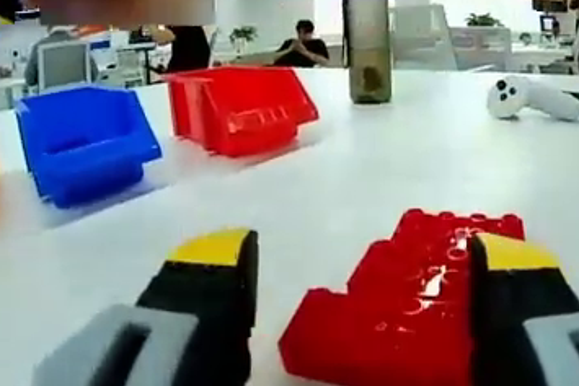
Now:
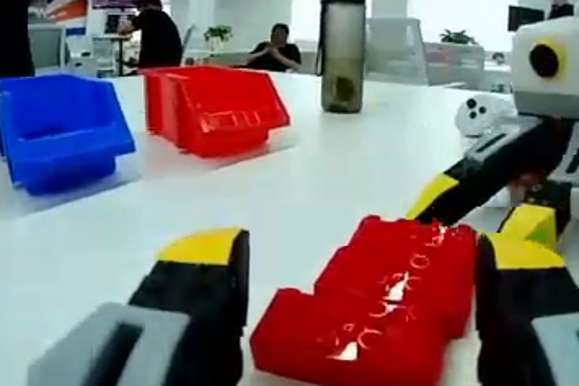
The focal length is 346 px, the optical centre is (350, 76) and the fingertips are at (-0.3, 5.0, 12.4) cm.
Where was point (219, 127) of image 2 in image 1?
[246, 127]
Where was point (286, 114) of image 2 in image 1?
[314, 109]
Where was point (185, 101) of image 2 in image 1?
[210, 104]
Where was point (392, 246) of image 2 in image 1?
[429, 239]
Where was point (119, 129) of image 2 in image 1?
[145, 136]
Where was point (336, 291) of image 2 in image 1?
[370, 289]
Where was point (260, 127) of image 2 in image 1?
[287, 124]
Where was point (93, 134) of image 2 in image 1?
[118, 143]
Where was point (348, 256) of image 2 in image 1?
[381, 251]
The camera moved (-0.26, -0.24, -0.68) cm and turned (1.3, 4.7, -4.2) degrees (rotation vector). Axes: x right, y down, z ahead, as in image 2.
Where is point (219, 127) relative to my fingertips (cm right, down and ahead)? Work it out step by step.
Same point in image 1: (246, 127)
Lens distortion: small
With the camera's turn undone = (246, 127) rotated by (-1.3, -4.7, 4.2) degrees = (210, 128)
Disparity in x = 210 - 219 = -9 px, too small to triangulate
Estimated depth ≈ 31.2 cm
Right of the camera ≈ -12.5 cm
Down from the camera ≈ 4.9 cm
From the fingertips = (right, down, depth) - fingertips = (-12.5, 4.9, 31.2) - (-0.3, 5.0, 12.4) = (-12.2, -0.1, 18.8) cm
Between the fingers? no
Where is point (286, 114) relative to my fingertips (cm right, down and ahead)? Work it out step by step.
Same point in image 1: (314, 109)
Lens distortion: small
With the camera's turn undone = (314, 109) rotated by (-1.3, -4.7, 4.2) degrees = (282, 114)
Disparity in x = 282 - 286 = -4 px, too small to triangulate
Estimated depth ≈ 37.6 cm
Right of the camera ≈ -7.1 cm
Down from the camera ≈ 4.2 cm
From the fingertips = (right, down, depth) - fingertips = (-7.1, 4.2, 37.6) - (-0.3, 5.0, 12.4) = (-6.8, -0.8, 25.2) cm
Between the fingers? no
